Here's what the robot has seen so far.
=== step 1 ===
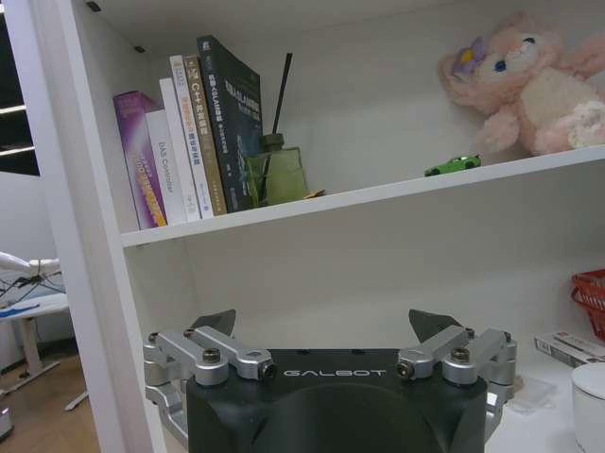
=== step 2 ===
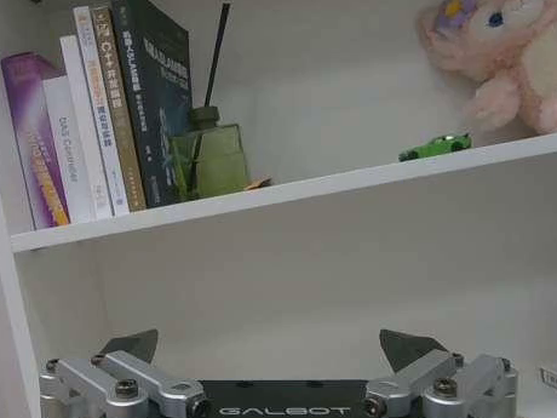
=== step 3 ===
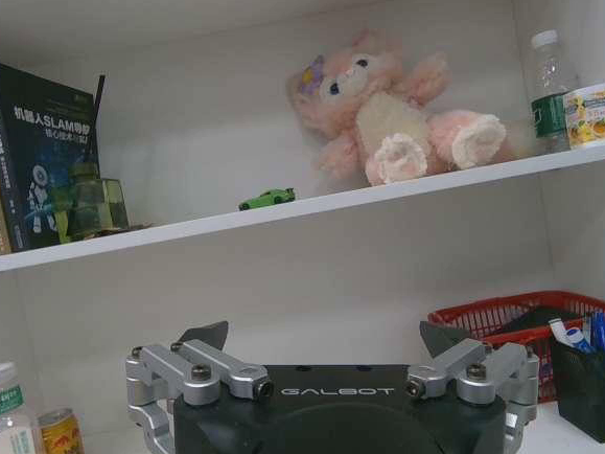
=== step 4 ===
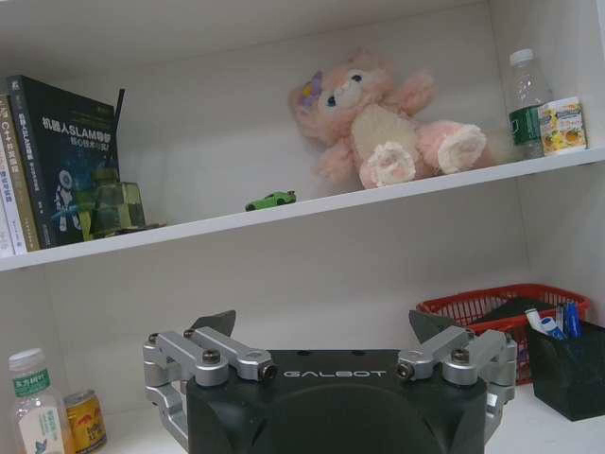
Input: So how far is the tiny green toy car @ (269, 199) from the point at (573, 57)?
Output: 49 centimeters.
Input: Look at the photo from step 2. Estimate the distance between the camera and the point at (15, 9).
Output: 60 centimeters.
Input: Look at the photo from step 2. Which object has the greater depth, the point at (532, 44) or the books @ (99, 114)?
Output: The point at (532, 44).
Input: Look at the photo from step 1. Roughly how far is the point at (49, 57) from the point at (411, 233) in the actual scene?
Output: 79 centimeters.
